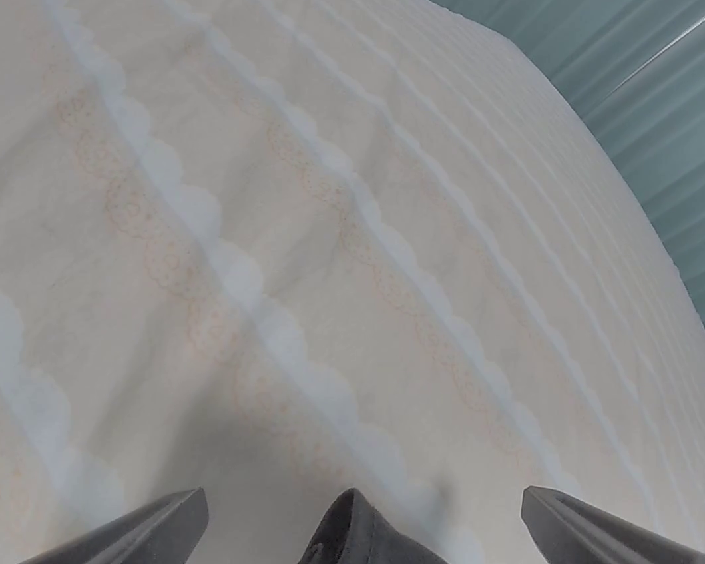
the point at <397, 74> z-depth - 279 millimeters
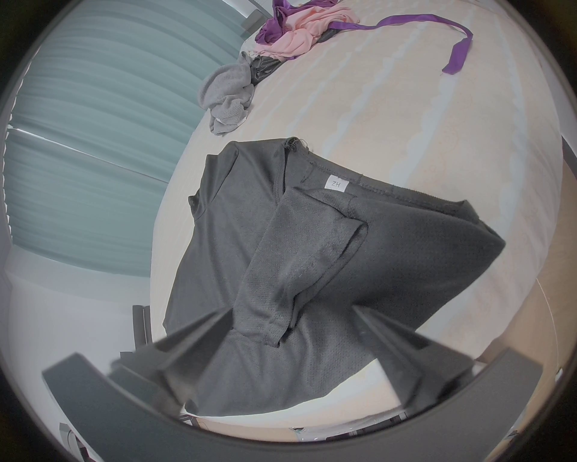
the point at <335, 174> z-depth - 129 millimeters
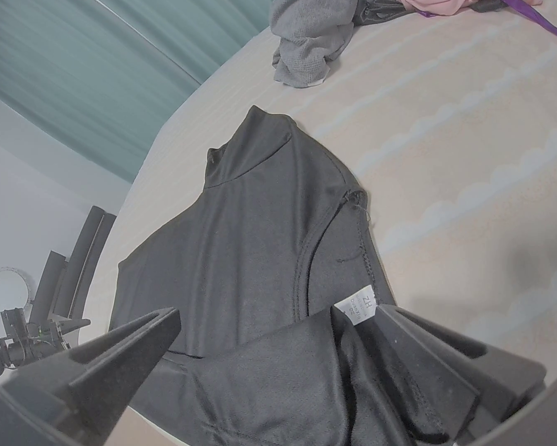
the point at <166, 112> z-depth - 1487 millimeters
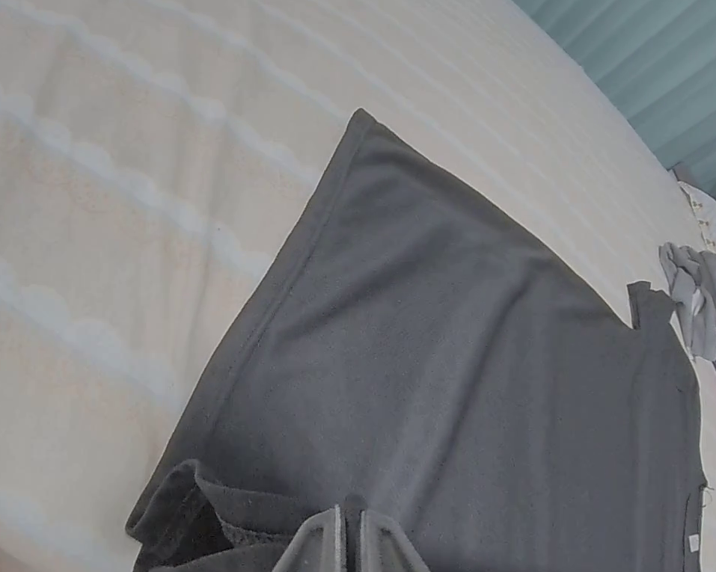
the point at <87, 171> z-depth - 170 millimeters
